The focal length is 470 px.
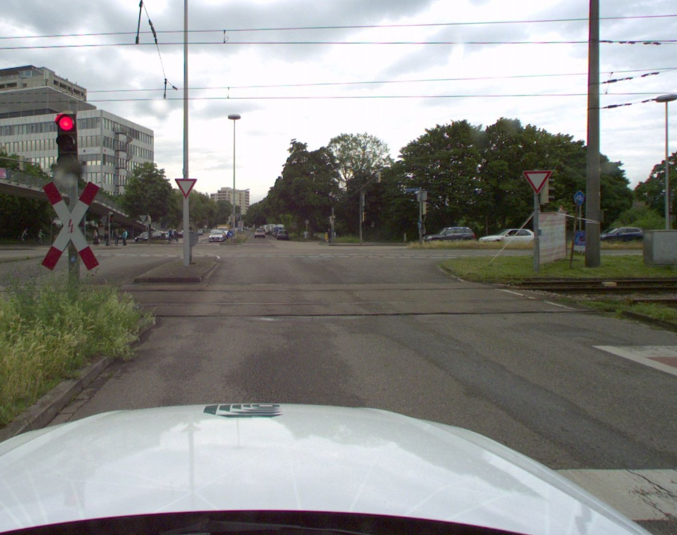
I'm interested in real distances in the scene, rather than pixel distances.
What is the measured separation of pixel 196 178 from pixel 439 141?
146 feet

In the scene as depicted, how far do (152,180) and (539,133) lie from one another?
4517cm

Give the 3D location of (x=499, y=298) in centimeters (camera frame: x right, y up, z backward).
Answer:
(330, -62, -1117)

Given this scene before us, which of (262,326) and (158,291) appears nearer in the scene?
(262,326)

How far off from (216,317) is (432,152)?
53284 millimetres

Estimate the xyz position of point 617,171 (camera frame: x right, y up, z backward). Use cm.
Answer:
(2842, 1035, -5640)

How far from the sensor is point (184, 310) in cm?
848

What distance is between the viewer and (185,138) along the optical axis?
1627 centimetres

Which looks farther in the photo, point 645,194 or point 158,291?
point 645,194

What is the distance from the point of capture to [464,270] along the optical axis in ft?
53.4

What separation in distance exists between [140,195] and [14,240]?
21772 mm

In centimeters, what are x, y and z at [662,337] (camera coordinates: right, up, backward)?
(428, -90, -765)

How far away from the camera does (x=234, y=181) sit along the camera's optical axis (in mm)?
51051

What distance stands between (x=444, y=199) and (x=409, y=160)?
6121 mm

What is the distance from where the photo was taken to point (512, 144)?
187ft

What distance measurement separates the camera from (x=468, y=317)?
28.8 feet

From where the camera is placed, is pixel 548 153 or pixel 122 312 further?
pixel 548 153

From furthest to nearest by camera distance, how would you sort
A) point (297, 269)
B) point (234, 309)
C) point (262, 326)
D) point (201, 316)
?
point (297, 269) → point (234, 309) → point (201, 316) → point (262, 326)

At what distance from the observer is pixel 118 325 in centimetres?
554

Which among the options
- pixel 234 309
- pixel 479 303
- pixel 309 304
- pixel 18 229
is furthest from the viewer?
pixel 18 229

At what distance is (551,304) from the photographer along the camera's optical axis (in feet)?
34.4

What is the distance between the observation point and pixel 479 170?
58937mm

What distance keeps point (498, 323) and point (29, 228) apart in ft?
209
